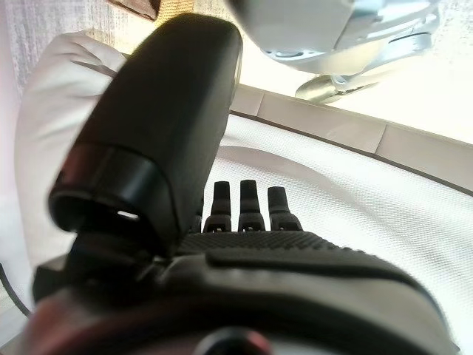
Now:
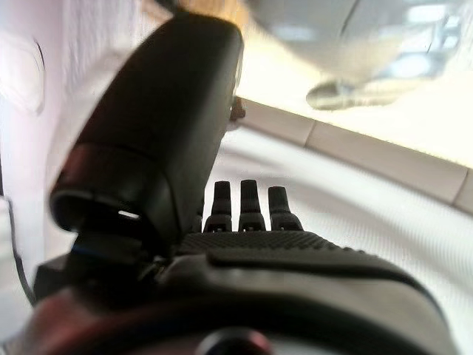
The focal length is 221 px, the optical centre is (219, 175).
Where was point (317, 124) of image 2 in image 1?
[265, 95]
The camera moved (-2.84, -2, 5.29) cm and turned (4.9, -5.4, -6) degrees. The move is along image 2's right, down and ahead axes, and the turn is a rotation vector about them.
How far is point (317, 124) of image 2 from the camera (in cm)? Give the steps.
In image 1: (265, 95)
Lens distortion: small
With the camera's turn undone = (265, 95) rotated by (-4.9, 5.4, 6) degrees = (293, 120)
Disparity in x = 293 - 317 = -24 px
Pixels from centre = 293 - 219 = 74 px
Depth = (focal length * move right - pixels from centre * move ahead) / disparity = (221 * (-2.84) - 74 * 5.29) / (-24) = (-627.64 - 391.46) / (-24) = -1019.1 / (-24) = 42.5 cm
